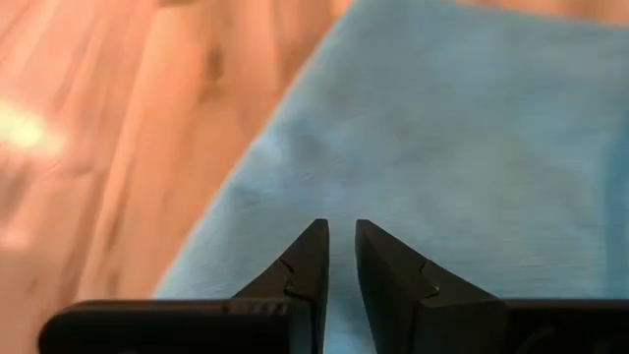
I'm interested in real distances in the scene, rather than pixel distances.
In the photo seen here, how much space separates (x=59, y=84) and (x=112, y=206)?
4.65 inches

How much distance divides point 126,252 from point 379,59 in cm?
16.7

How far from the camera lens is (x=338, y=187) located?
152 mm

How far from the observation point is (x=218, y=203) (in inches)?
5.98

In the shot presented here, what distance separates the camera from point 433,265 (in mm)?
72

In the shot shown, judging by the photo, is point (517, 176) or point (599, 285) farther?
point (517, 176)

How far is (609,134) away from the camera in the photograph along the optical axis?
0.15 meters

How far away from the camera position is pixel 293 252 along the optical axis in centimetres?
7.8

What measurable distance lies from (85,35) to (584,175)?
12.87 inches

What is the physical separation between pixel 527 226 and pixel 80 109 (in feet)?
0.83

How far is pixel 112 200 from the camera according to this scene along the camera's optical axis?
0.16 meters

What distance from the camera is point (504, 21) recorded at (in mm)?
187

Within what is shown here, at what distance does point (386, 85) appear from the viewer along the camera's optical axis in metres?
0.18

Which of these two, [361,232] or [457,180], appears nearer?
[361,232]

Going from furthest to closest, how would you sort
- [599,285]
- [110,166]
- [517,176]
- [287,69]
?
[287,69], [110,166], [517,176], [599,285]

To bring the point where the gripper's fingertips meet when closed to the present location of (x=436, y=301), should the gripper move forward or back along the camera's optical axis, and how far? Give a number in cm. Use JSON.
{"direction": "back", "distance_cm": 5.3}

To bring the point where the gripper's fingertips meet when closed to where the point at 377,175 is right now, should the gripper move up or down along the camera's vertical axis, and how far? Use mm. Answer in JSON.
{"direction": "up", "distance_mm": 21}

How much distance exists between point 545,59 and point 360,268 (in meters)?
0.16

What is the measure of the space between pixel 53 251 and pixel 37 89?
0.420 ft

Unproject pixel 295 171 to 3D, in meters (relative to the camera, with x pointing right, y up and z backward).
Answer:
(-0.010, 0.004, -0.156)

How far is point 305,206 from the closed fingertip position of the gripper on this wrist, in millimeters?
42

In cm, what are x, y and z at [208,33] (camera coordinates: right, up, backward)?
(-7.6, 10.3, -22.3)

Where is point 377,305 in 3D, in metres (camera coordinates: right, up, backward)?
(0.016, -0.032, -0.081)

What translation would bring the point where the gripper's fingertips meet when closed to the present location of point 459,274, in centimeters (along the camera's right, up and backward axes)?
(4.6, -1.8, -1.5)

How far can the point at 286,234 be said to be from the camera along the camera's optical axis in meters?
0.14

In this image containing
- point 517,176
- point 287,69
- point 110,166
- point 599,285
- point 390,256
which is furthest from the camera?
point 287,69

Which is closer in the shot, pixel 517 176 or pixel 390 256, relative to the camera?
pixel 390 256
